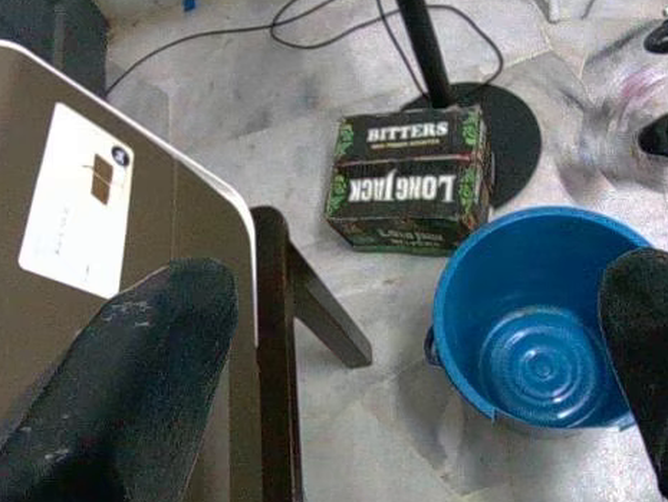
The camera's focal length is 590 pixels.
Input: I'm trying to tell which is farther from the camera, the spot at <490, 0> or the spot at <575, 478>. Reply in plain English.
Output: In terms of distance to the camera, between the spot at <490, 0> and the spot at <575, 478> the larger belongs to the spot at <490, 0>.
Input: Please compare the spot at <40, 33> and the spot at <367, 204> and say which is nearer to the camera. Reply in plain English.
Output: Of the spot at <40, 33> and the spot at <367, 204>, the camera is closer to the spot at <367, 204>.
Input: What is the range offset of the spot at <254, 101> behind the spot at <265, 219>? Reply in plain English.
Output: Along the depth axis, the spot at <254, 101> lies beyond the spot at <265, 219> by 632 millimetres.
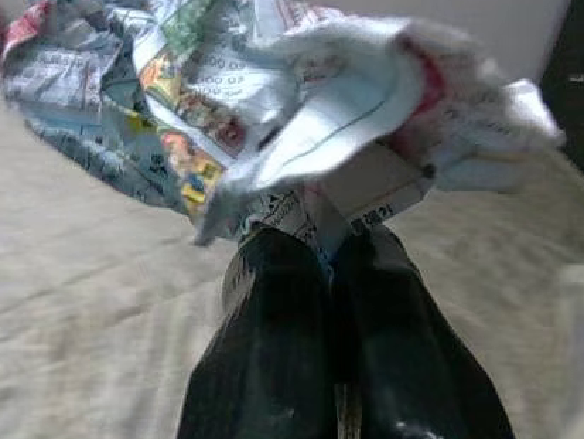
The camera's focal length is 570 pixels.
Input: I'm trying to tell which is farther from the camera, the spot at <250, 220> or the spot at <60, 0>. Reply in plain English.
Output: In terms of distance to the camera, between the spot at <250, 220> and the spot at <60, 0> the larger belongs to the spot at <60, 0>.
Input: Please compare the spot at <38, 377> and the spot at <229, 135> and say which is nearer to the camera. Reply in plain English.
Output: Of the spot at <38, 377> and the spot at <229, 135>, the camera is closer to the spot at <229, 135>.
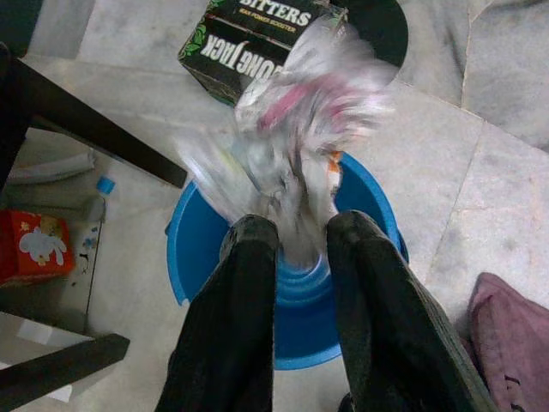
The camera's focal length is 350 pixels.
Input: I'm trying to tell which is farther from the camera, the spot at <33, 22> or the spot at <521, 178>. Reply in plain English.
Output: In terms of distance to the camera, between the spot at <33, 22> and the spot at <521, 178> the larger belongs to the spot at <33, 22>.
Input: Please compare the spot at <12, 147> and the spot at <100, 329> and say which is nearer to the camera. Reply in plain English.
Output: Of the spot at <12, 147> and the spot at <100, 329>, the camera is closer to the spot at <12, 147>.
